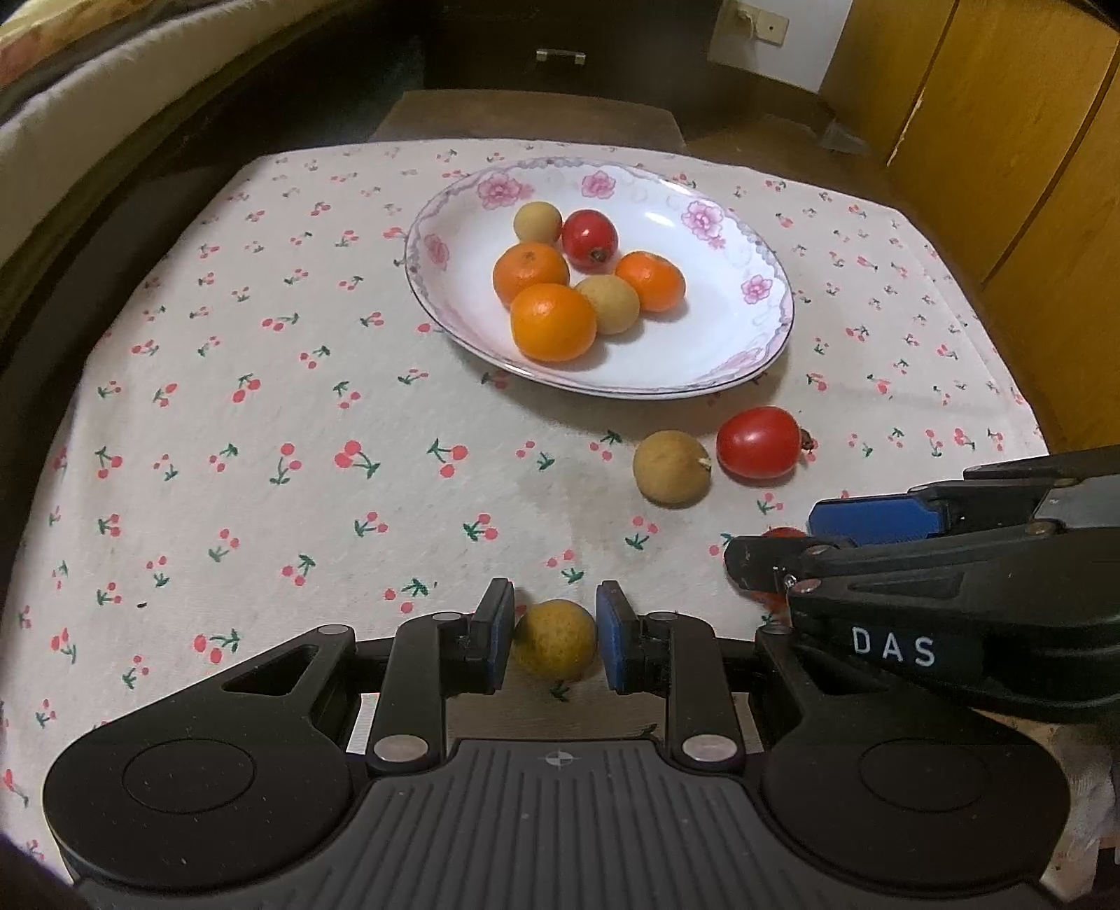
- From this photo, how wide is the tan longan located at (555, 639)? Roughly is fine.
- approximately 25 mm
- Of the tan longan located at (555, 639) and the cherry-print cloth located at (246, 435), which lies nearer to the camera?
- the tan longan
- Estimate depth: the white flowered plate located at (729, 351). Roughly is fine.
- approximately 230 mm
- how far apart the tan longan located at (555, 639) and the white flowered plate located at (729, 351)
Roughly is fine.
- approximately 157 mm
